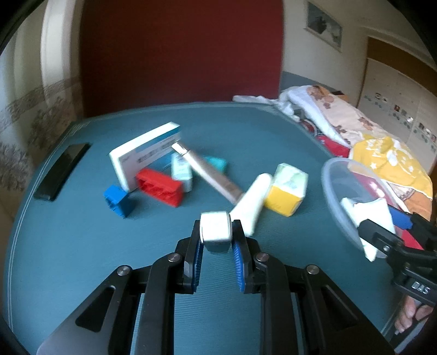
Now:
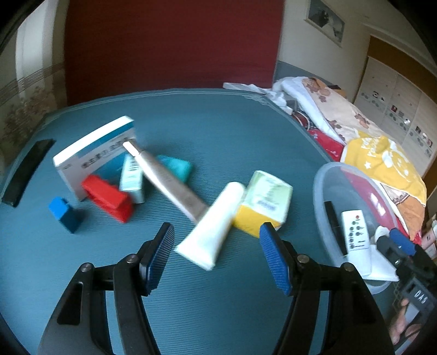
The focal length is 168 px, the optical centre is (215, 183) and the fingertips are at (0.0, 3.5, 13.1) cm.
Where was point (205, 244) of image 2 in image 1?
[246, 217]
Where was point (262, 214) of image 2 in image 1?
[288, 192]
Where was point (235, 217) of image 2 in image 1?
[266, 198]
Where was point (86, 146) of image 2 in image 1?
[143, 144]
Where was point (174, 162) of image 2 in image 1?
[212, 159]
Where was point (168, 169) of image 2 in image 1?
[209, 164]
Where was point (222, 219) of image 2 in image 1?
[257, 199]
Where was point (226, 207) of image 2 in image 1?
[258, 191]
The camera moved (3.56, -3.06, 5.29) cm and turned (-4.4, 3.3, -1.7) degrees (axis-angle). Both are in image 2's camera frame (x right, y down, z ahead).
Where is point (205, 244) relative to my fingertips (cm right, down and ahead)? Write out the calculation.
In image 1: (246, 217)
Lens distortion: small
With the camera's turn undone = (246, 217) rotated by (4.4, -3.3, 1.7) degrees = (235, 204)
Shift in y = 204 - 244 = -40 px
Pixels from centre = 204 - 183 = 21 px
Depth = (focal length × move down - pixels from centre × move ahead) / shift = (168 × (-3.06) - 21 × 5.29) / (-40) = (-514.08 - 111.09) / (-40) = -625.17 / (-40) = 15.6 cm
Right of the camera ≈ -1.0 cm
Down from the camera ≈ 6.0 cm
Offset = (right, down, depth) - fingertips = (-1.0, 6.0, 15.6) - (0.0, 3.5, 13.1) = (-1.0, 2.5, 2.5) cm
Would the fingertips close on that exact spot? no
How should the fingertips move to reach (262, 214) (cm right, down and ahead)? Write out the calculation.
In image 1: (288, 192)
Lens distortion: small
With the camera's turn undone = (288, 192) rotated by (4.4, -3.3, 1.7) degrees = (277, 181)
Shift in y = 181 - 214 = -33 px
Pixels from centre = 181 - 183 = -2 px
Depth = (focal length × move down - pixels from centre × move ahead) / shift = (168 × (-3.06) - (-2) × 5.29) / (-33) = (-514.08 - (-10.58)) / (-33) = -503.5 / (-33) = 15.3 cm
Right of the camera ≈ 4.4 cm
Down from the camera ≈ 2.9 cm
Offset = (right, down, depth) - fingertips = (4.4, 2.9, 15.3) - (0.0, 3.5, 13.1) = (4.4, -0.6, 2.2) cm
Would the fingertips close on that exact spot? no
